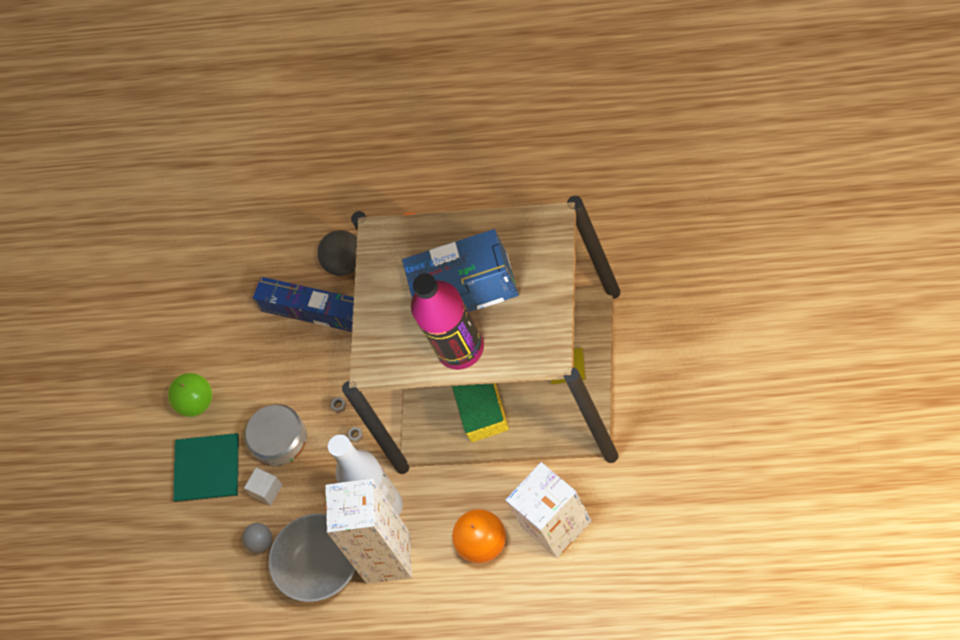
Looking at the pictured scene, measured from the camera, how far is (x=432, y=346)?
384.7 cm

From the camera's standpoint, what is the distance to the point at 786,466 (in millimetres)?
4051

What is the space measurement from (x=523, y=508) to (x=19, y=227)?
3.224 feet

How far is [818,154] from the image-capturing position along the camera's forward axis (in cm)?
423.4

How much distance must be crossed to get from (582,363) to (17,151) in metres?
0.98

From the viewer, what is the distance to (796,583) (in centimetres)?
398.0

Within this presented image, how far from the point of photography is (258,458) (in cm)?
420.7

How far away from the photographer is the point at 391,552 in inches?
157.91

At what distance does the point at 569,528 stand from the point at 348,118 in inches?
30.40

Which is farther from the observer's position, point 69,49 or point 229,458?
point 69,49

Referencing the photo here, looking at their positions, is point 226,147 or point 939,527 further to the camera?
point 226,147

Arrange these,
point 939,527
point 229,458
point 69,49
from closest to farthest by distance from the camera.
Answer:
point 939,527, point 229,458, point 69,49

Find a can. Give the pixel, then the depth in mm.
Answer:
(275,434), 4203 mm

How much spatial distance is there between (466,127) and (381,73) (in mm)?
169

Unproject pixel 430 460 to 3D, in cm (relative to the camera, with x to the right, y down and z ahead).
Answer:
(-6.9, 19.7, 415.8)

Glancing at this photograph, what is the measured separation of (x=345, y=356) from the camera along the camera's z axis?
426.9 cm

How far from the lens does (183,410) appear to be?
4.24 metres

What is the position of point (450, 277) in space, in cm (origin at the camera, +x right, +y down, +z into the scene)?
(-3.8, -5.5, 386.2)
